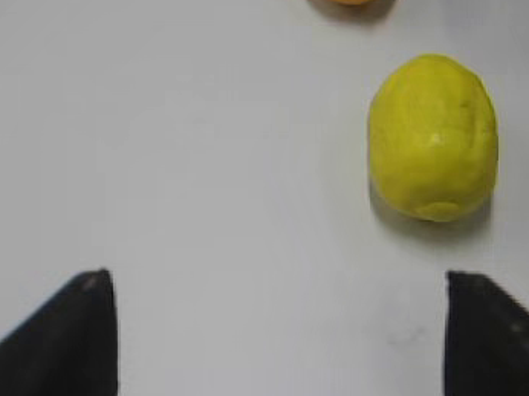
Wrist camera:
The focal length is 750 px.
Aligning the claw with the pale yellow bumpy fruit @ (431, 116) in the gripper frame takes 67 mm to the right and 37 mm down.
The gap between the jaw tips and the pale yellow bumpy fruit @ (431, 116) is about 207 mm.
